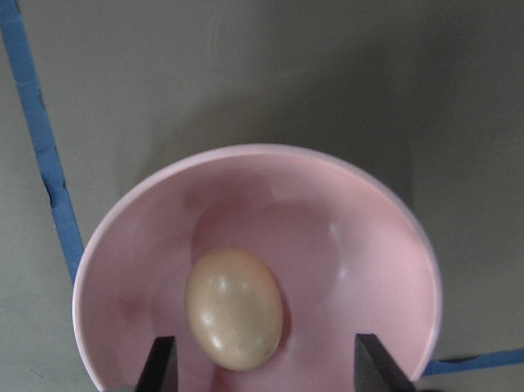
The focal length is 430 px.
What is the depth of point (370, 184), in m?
0.14
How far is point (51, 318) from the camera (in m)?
0.22
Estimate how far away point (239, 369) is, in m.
0.19
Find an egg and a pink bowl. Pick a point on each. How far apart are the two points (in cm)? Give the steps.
Egg: pixel (232, 299), depth ≈ 18.2 cm
Pink bowl: pixel (348, 254), depth ≈ 19.1 cm
Gap in the image plane ≈ 5.5 cm
Depth gap = 19.1 - 18.2 = 0.9 cm
Total distance = √(gap in the image plane² + depth gap²) = √(5.5² + 0.9²) = 5.6 cm
